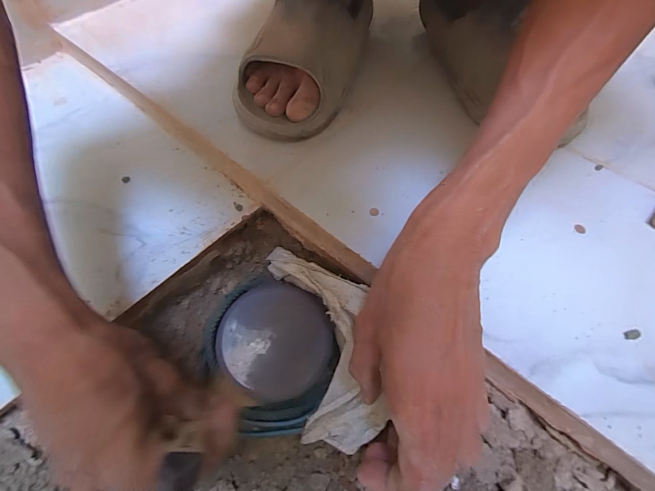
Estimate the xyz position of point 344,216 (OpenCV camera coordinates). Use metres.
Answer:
(0.016, -0.027, 0.315)

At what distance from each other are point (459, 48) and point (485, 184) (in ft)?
0.918

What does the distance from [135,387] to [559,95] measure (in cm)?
31.0

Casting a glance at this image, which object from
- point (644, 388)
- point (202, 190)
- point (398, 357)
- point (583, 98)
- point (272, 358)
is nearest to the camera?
point (398, 357)

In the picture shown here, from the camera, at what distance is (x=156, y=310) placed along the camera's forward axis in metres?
0.328

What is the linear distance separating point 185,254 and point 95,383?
0.158 m

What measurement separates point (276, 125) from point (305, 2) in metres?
0.138

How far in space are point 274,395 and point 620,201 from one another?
38.4 centimetres

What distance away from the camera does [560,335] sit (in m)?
0.254

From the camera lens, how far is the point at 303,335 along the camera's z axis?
1.144 ft

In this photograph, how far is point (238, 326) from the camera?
1.127 feet

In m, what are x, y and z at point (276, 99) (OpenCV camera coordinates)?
(-0.056, -0.161, 0.366)

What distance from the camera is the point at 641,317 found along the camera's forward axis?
0.260 m

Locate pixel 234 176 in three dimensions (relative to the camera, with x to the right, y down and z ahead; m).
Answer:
(-0.103, -0.076, 0.370)

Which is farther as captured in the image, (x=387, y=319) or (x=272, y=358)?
(x=272, y=358)

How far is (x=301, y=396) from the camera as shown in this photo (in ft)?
1.067

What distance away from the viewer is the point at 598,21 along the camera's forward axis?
0.195 m

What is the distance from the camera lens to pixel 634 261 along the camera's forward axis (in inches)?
11.36

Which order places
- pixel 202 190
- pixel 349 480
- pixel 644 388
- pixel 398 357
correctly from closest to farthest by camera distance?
pixel 398 357 < pixel 644 388 < pixel 349 480 < pixel 202 190

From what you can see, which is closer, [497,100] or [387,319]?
[387,319]

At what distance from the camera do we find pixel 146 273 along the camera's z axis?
0.316 meters

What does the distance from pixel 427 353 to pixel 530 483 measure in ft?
0.510

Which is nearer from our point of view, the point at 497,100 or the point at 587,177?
the point at 497,100
